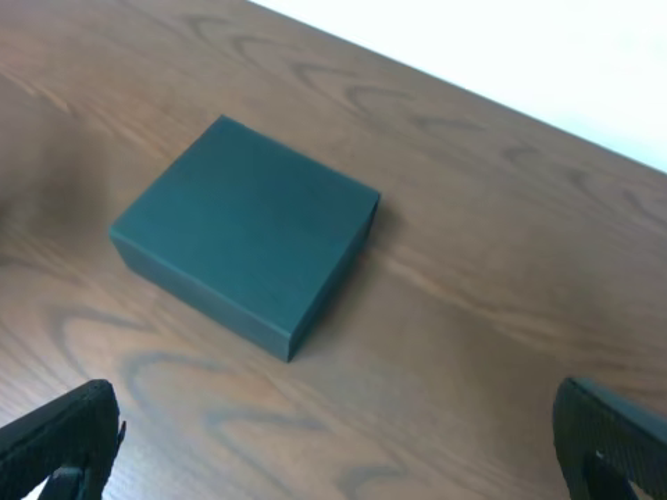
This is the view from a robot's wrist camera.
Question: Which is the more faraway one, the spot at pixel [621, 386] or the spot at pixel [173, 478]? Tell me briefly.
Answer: Looks like the spot at pixel [621, 386].

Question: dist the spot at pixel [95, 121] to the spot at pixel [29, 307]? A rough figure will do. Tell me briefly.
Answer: About 27 cm apart.

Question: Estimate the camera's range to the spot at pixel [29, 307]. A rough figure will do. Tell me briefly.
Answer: 46 cm from the camera.

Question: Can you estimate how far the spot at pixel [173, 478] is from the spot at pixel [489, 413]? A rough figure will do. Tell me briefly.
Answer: I'd say 31 cm.

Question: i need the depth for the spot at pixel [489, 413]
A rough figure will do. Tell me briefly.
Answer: The camera is 45 cm from the spot at pixel [489, 413].

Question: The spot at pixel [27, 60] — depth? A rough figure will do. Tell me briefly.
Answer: About 64 cm.

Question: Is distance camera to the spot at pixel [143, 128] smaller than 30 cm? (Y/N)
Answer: N

